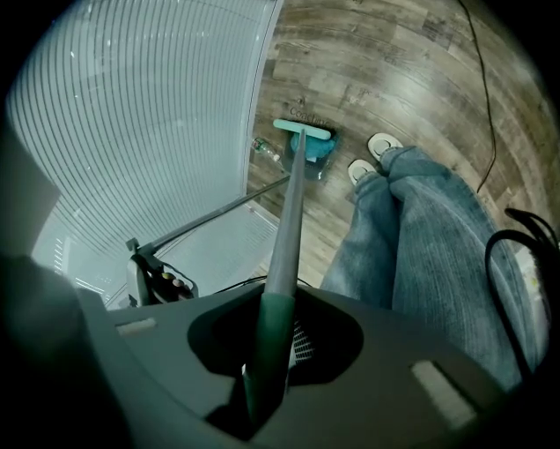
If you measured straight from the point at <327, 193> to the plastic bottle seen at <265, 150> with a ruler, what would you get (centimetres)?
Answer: 41.1 cm.
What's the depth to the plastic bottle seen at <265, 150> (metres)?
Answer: 0.667 m.
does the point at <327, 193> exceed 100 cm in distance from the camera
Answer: No.
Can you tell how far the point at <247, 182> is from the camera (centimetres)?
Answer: 96.9 cm.
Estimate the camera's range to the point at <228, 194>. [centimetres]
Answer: 93.2 cm.
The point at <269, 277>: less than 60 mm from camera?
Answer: No.
